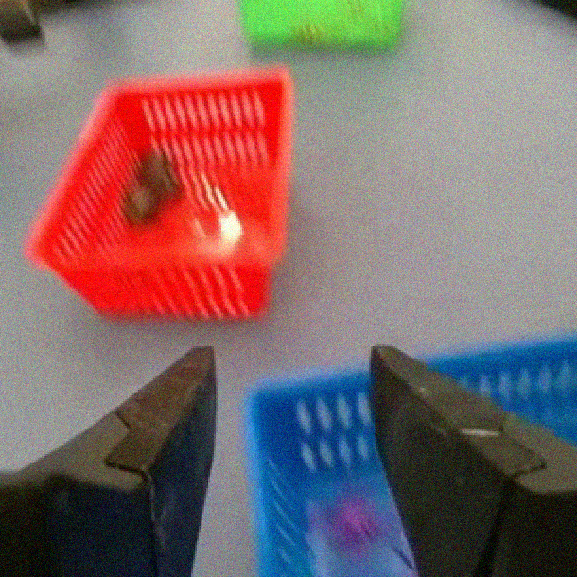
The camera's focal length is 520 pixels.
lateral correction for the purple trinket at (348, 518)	right
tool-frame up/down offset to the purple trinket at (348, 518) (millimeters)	down: 93
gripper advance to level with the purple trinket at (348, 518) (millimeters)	56
